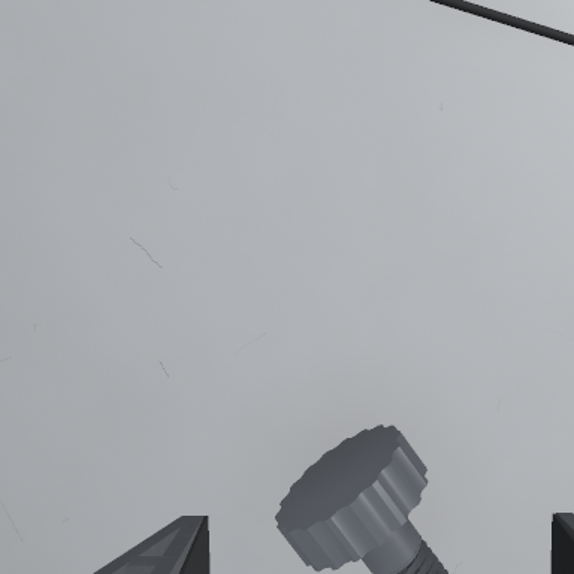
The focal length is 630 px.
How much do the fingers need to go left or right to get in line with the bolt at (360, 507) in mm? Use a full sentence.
The horizontal offset in the image from the tool tip to the bolt at (360, 507) is 1 mm left.

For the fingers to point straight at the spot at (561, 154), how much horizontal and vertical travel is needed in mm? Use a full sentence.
For a straight-on approach to the spot at (561, 154), shift the end effector 65 mm right and 81 mm up.

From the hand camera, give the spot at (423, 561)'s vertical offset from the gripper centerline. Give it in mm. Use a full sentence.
Viewed through the wrist-mounted camera, the spot at (423, 561) is displaced vertically from the gripper's boresight by 45 mm down.

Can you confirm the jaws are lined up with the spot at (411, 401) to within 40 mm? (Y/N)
Y

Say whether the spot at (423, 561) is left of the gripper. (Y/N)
N

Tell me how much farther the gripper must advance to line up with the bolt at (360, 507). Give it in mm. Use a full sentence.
Projected onto the approach axis, the distance from the fingertips to the bolt at (360, 507) comes to 55 mm.

